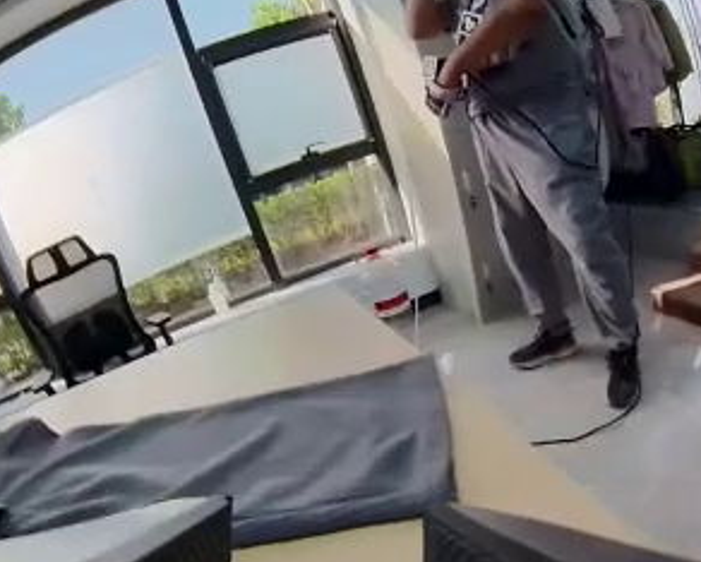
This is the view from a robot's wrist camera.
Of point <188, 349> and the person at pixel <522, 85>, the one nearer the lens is point <188, 349>.
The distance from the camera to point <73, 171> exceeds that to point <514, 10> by 1059 mm.
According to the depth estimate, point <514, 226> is 1197 mm from the camera.
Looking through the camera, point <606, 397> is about 1047 mm away.
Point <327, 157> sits 2174 mm from the camera.
